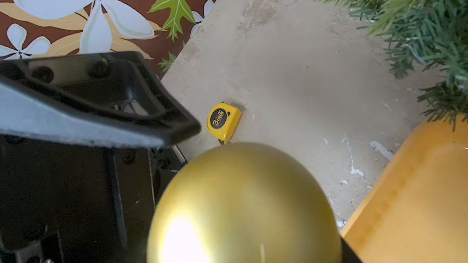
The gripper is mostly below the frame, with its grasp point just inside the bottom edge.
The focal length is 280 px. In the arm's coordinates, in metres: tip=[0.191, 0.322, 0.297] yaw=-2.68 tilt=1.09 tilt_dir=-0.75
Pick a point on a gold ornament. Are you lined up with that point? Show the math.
Gold ornament: at (243, 248)
Where the gripper would land, going straight down: (242, 252)
Offset right in the image ≈ 0.020 m
Offset up in the image ≈ 0.000 m
Image right, in the arm's axes = (cos(yaw), sin(yaw)) = (cos(-2.68), sin(-2.68)) = (-0.895, -0.445)
Image up, in the arm's axes = (-sin(yaw), cos(yaw)) = (0.445, -0.895)
Move = offset right * image right + offset up * image up = 0.020 * (-0.895, -0.445) + 0.000 * (0.445, -0.895) = (-0.018, -0.009) m
Target = tip + move = (0.191, 0.322) + (-0.018, -0.009) = (0.173, 0.313) m
Distance to move = sqrt((-0.018)^2 + (-0.009)^2) = 0.02012 m
Lined up (within 0.02 m)? 0.02012 >= 0.02, so no
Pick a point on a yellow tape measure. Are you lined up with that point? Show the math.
Yellow tape measure: at (224, 116)
Where the gripper would land, going straight down: (242, 252)
Offset right in the image ≈ -0.205 m
Offset up in the image ≈ 0.201 m
Image right, in the arm's axes = (cos(yaw), sin(yaw)) = (cos(-2.68), sin(-2.68)) = (-0.895, -0.445)
Image up, in the arm's axes = (-sin(yaw), cos(yaw)) = (0.445, -0.895)
Move = offset right * image right + offset up * image up = -0.205 * (-0.895, -0.445) + 0.201 * (0.445, -0.895) = (0.273, -0.089) m
Target = tip + move = (0.191, 0.322) + (0.273, -0.089) = (0.464, 0.233) m
Distance to move = sqrt(0.273^2 + (-0.089)^2) = 0.287 m
Lined up (within 0.02 m)? 0.287 >= 0.02, so no
